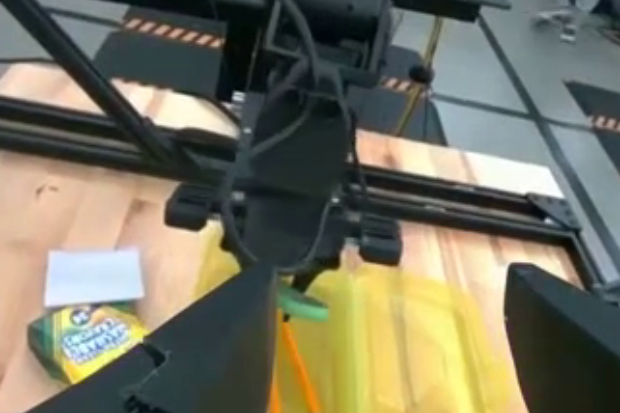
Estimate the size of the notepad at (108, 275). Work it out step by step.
Real span ≈ 7.6 cm
Opposite edges: (47, 279), (142, 274)
Apparent span = √((142 − 47)² + (279 − 274)²) = 95 px
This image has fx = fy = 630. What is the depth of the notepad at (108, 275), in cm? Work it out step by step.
Distance = focal length × real span ÷ apparent span = 630 × 7.6 ÷ 95 = 50.4 cm
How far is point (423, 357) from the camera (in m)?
0.59
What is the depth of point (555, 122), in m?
3.09
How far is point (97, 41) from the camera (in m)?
2.58
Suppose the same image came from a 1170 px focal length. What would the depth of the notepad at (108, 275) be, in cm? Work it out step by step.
Distance = focal length × real span ÷ apparent span = 1170 × 7.6 ÷ 95 = 93.6 cm
